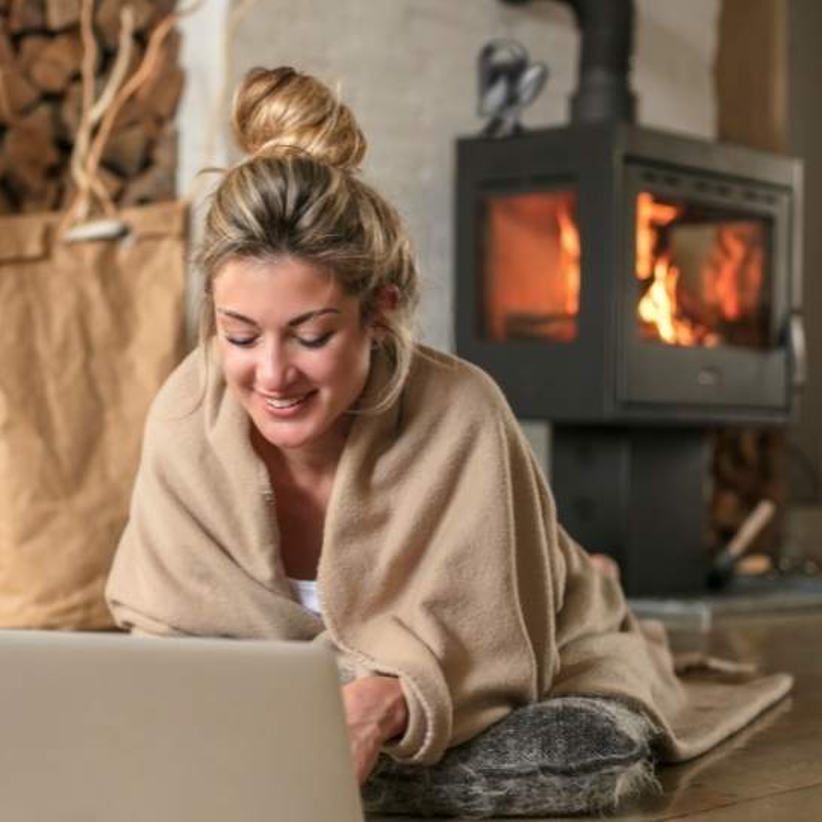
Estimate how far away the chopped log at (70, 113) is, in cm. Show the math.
Endpoints: (75, 80), (62, 143)
Physical span ≈ 12.1 cm
Span in pixels = sqrt((75 - 62)^2 + (143 - 80)^2) = 64 px
Focal length ≈ 1800 px
Depth = focal length * physical span / span in pixels = 1800 * 12.1 / 64 = 340.3 cm
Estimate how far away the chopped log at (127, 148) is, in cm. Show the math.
Endpoints: (128, 127), (128, 178)
Physical span ≈ 9.5 cm
Span in pixels = 178 - 127 = 51 px
Depth = focal length * physical span / span in pixels = 1800 * 9.5 / 51 = 335.3 cm
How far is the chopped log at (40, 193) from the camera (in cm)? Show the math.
Endpoints: (23, 195), (64, 195)
Physical span ≈ 7.6 cm
Span in pixels = 64 - 23 = 41 px
Depth = focal length * physical span / span in pixels = 1800 * 7.6 / 41 = 333.7 cm
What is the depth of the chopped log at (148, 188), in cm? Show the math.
Endpoints: (123, 192), (175, 179)
Physical span ≈ 10.0 cm
Span in pixels = sqrt((175 - 123)^2 + (192 - 179)^2) = 54 px
Depth = focal length * physical span / span in pixels = 1800 * 10.0 / 54 = 333.3 cm
